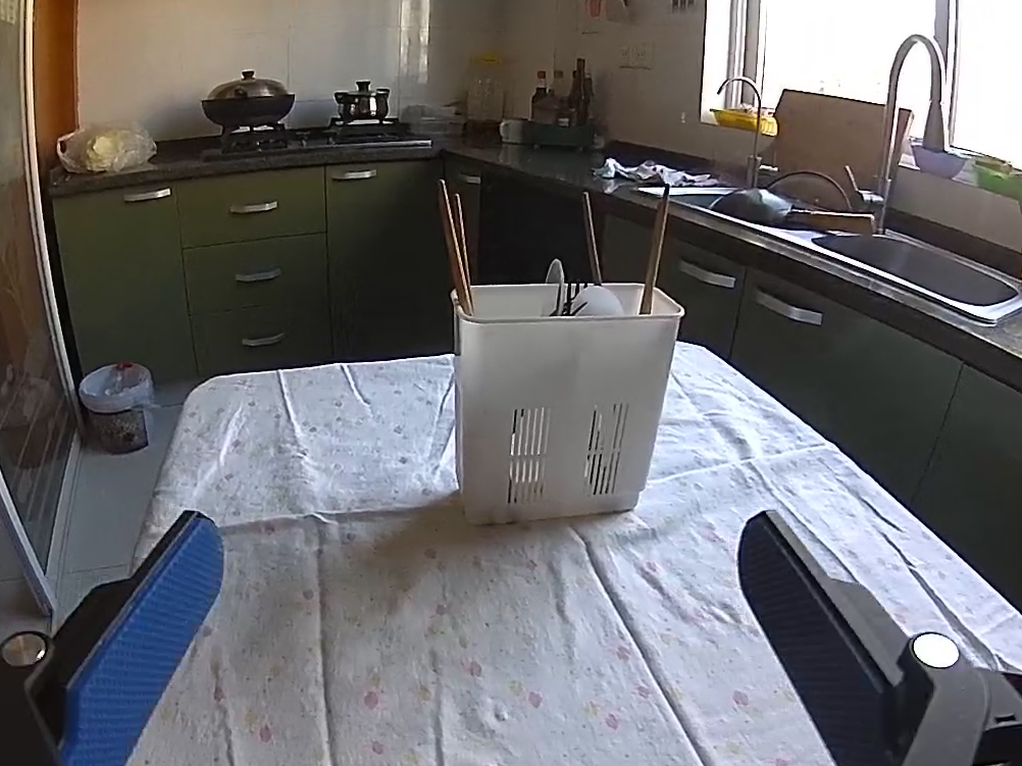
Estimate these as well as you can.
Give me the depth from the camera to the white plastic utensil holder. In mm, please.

395 millimetres

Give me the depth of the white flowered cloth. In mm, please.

267 millimetres

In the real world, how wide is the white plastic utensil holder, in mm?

139 millimetres

